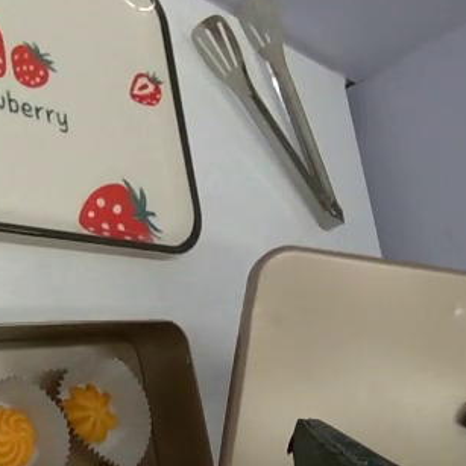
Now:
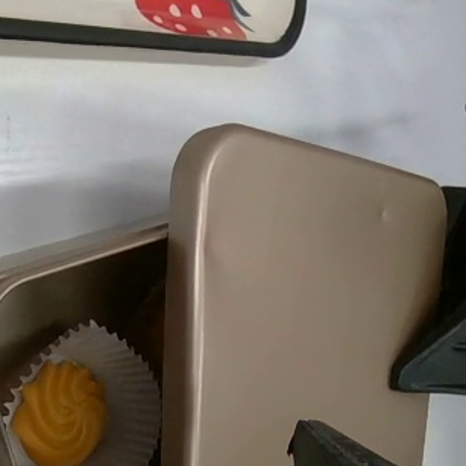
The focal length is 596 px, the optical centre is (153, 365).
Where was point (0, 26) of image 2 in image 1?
out of view
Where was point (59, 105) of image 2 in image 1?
[25, 267]
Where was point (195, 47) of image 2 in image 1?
[111, 243]
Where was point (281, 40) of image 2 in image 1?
[182, 245]
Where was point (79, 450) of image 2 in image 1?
[11, 460]
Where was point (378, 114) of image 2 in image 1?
hidden
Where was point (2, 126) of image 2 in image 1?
out of view
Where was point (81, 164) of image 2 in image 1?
[35, 300]
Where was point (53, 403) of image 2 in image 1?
out of view
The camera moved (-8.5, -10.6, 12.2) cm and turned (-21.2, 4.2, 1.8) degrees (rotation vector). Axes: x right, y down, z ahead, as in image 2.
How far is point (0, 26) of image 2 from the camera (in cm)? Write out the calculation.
Same point in image 1: out of view, so can't triangulate
Depth by eye ≈ 19.3 cm
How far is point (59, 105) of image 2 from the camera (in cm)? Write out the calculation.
Same point in image 1: (25, 267)
Lens distortion: small
With the camera's turn undone = (25, 267) rotated by (21.2, -4.2, -1.8) degrees = (-52, 14)
Parallax in x = -52 - 59 = -111 px
Pixels from centre = -52 - 153 = -205 px
Depth = (focal length × move right - pixels from centre × move ahead) / parallax = (596 × (-8.5) - (-205) × 12.2) / (-111) = (-5066 - (-2501)) / (-111) = -2565 / (-111) = 23.1 cm
